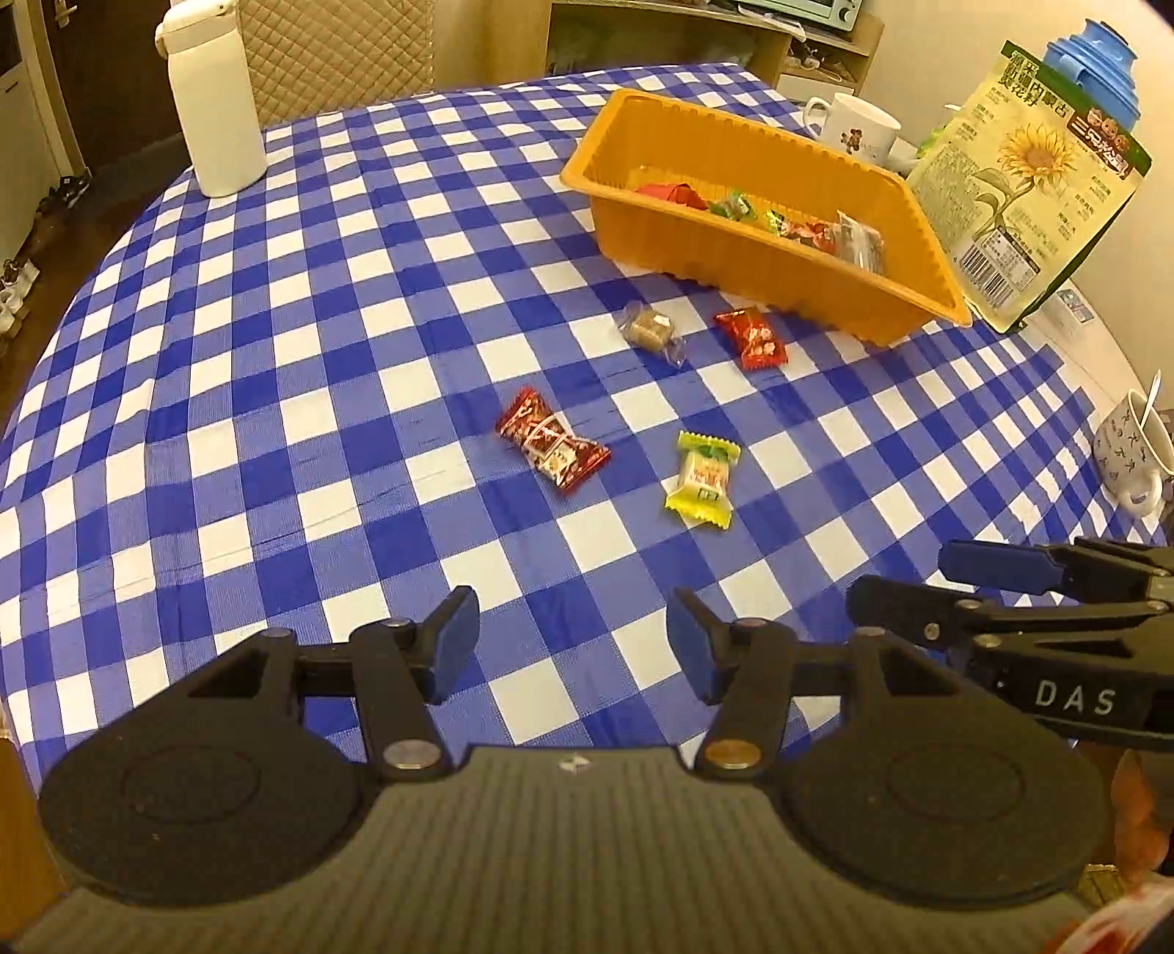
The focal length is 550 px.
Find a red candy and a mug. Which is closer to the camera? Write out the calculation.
Red candy: pixel (569, 459), depth ≈ 24.8 cm
Mug: pixel (862, 130), depth ≈ 44.0 cm
Compare the depths: 24.8 < 44.0
Closer: red candy
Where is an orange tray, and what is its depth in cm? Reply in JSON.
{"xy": [642, 137], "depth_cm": 41.2}
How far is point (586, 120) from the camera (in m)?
0.471
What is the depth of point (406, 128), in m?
0.438
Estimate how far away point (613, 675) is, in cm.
21.0
